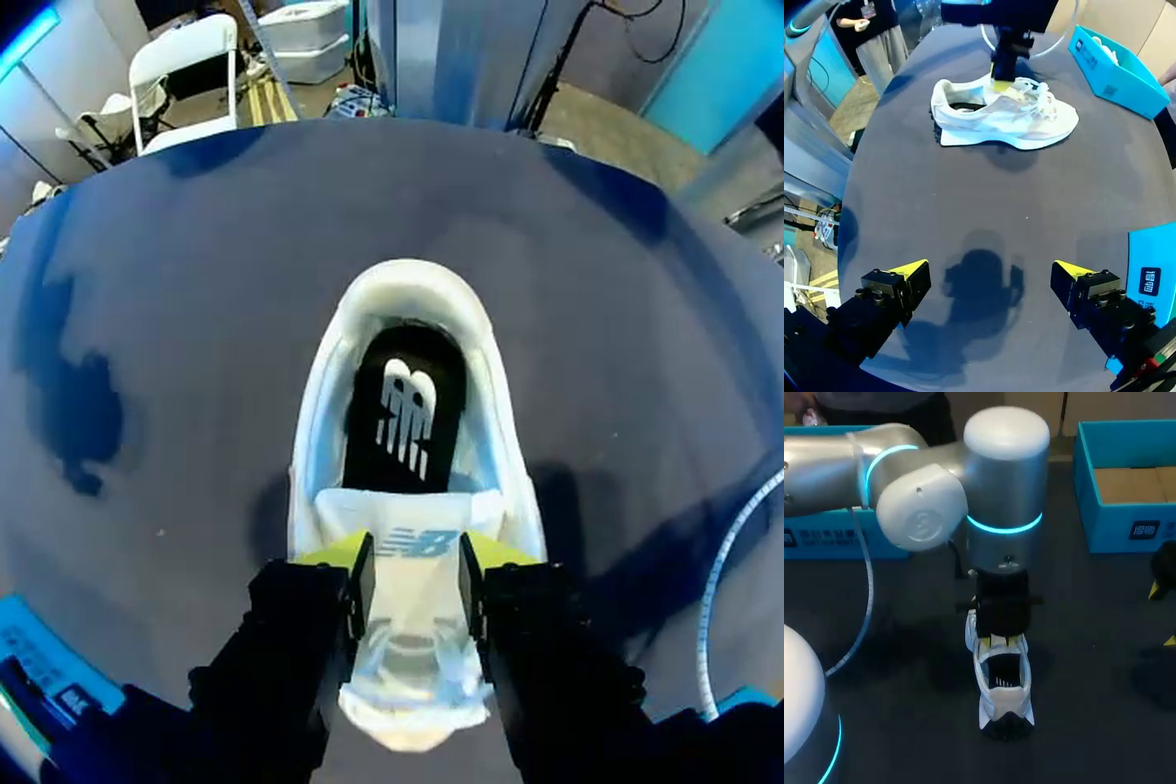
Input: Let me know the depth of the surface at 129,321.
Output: From where the picture was taken, the surface at 129,321 is about 243 mm away.
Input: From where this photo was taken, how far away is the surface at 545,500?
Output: The camera sees the surface at 545,500 at a depth of 208 mm.
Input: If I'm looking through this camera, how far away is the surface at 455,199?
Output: The distance between the lens and the surface at 455,199 is 245 mm.
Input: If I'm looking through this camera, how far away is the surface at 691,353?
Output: The camera's distance to the surface at 691,353 comes out to 219 mm.
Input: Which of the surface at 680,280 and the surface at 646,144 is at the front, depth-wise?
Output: In the depth comparison of the surface at 680,280 and the surface at 646,144, the closer one is the surface at 680,280.
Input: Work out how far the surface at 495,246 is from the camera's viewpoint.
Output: The surface at 495,246 has a depth from the camera of 237 mm.
